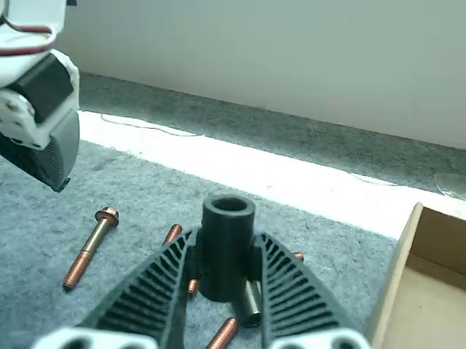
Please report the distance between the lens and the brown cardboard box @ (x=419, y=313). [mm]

Looks like 230mm.

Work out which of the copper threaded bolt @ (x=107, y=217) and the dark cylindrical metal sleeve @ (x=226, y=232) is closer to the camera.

The dark cylindrical metal sleeve is nearer.

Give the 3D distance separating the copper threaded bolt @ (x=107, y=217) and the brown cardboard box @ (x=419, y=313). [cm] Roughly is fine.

roughly 25cm

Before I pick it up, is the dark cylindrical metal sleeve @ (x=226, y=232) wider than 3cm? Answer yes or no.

No.

